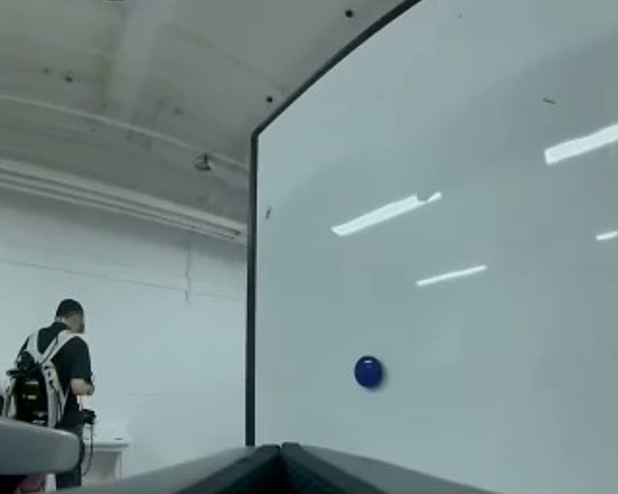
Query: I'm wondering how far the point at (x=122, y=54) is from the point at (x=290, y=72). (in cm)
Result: 149.7
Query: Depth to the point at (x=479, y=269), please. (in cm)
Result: 21.8
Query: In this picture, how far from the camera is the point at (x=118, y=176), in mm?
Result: 2523
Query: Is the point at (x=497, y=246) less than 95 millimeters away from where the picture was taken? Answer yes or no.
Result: No
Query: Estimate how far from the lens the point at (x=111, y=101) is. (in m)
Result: 2.429
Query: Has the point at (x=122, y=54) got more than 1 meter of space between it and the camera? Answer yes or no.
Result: Yes
